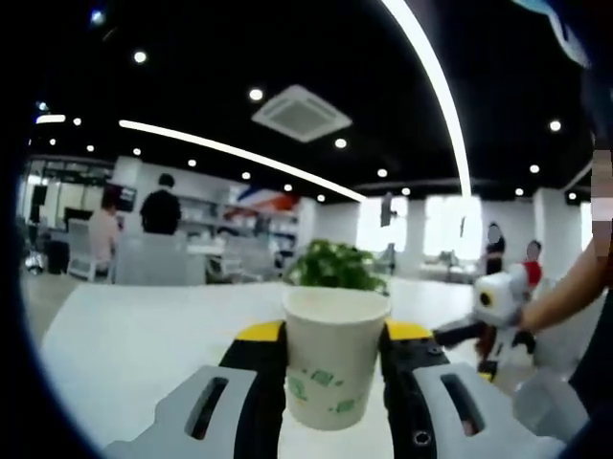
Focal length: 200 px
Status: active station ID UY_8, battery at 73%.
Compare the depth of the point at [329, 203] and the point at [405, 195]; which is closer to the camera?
The point at [405, 195].
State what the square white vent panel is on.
The square white vent panel is on the black ceiling.
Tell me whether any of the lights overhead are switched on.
Yes, several lights overhead are on.
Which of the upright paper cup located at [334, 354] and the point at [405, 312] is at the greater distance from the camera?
The point at [405, 312].
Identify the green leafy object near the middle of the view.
A plant
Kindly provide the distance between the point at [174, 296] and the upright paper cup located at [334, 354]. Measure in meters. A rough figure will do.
0.9 metres.
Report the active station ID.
UY_8
